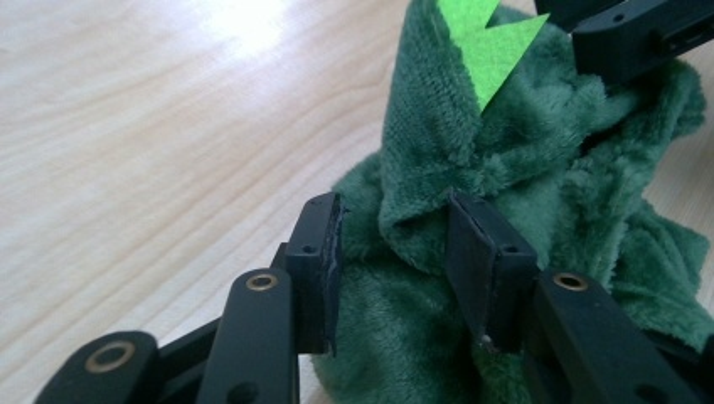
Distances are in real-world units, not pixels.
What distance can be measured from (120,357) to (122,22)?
23.9 centimetres

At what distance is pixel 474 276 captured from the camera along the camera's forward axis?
0.265ft

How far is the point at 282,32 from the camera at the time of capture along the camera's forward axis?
8.95 inches

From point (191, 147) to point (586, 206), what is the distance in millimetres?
175

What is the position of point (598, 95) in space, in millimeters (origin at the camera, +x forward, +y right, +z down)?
(119, 79, -35)

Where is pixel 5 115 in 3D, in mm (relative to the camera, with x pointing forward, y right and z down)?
(184, -177, -44)

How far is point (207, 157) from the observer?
0.182m

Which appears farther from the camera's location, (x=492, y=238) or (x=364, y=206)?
(x=364, y=206)

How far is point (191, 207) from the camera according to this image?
16.8 centimetres

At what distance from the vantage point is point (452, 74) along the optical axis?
107mm

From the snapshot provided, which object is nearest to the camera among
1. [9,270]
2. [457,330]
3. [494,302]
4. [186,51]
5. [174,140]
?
[494,302]

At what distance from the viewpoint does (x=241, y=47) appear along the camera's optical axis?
0.718 ft

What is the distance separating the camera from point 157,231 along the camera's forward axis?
162 millimetres

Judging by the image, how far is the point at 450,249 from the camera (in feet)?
0.311

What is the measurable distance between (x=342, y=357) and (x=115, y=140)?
15.9cm

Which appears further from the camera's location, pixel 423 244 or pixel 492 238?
pixel 423 244

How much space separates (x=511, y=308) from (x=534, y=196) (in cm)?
5.5
